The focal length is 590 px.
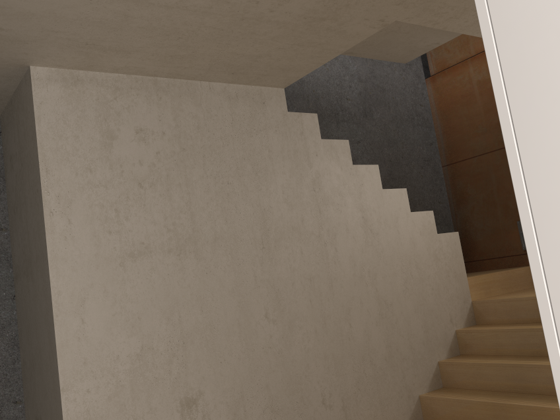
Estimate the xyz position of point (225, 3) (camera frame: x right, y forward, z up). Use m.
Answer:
(-0.24, 2.59, 0.92)

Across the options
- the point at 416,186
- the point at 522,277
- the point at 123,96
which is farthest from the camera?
the point at 416,186

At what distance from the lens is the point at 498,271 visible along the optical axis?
487 cm

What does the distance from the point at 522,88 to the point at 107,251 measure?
8.00 feet

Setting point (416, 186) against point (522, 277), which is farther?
point (416, 186)

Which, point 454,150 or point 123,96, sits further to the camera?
point 454,150

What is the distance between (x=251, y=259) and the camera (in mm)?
3459

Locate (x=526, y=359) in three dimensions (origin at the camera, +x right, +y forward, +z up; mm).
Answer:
(1577, 3807, -957)

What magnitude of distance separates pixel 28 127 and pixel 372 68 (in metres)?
3.53

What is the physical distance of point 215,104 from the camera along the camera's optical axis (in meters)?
3.52

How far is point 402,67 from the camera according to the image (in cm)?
587

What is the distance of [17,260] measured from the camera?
3319mm

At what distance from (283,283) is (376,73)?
112 inches

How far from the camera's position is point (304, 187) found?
379 centimetres

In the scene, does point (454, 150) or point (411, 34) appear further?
point (454, 150)

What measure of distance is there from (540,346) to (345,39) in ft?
7.66

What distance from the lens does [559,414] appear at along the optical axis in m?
3.25

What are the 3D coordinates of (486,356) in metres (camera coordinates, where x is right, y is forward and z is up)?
(1.43, 4.11, -1.02)

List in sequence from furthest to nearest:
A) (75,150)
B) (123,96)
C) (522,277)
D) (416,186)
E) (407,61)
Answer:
(416,186), (522,277), (407,61), (123,96), (75,150)

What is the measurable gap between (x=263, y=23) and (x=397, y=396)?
255 centimetres

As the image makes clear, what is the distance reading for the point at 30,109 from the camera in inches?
116

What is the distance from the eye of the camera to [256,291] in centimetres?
344

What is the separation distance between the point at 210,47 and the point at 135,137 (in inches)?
25.2
